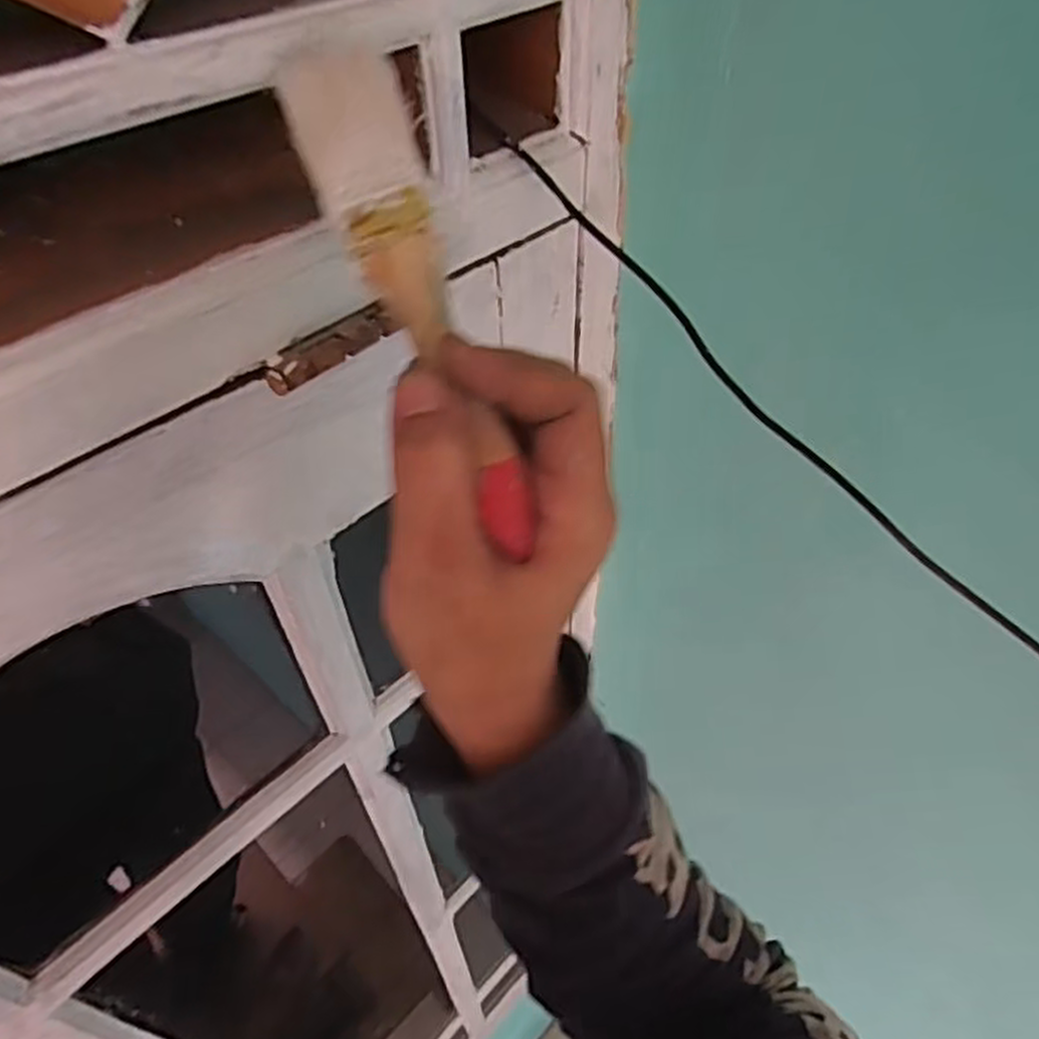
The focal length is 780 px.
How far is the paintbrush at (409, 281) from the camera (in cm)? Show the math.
Edge pixels: (321, 48), (506, 559)
True size parallel to the image plane ≈ 16.6 cm
Apparent size = √((506 - 321)² + (559 - 48)²) = 543 px
Depth = focal length · true size / apparent size = 780 · 16.6 / 543 = 23.8 cm
